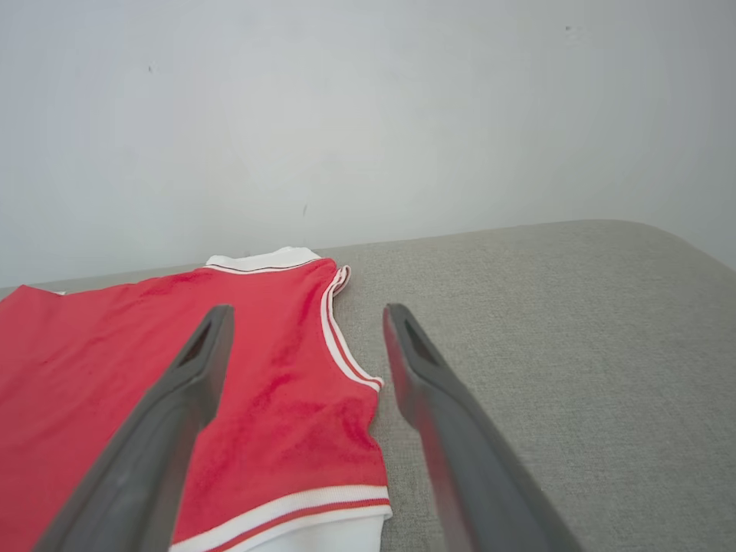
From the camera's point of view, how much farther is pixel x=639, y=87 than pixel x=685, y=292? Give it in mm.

I'd say 208 millimeters.

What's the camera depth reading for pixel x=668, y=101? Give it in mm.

Around 548 millimeters.

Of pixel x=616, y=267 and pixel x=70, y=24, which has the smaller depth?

I'd say pixel x=616, y=267.

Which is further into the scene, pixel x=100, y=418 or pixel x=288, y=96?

Pixel x=288, y=96 lies farther out.

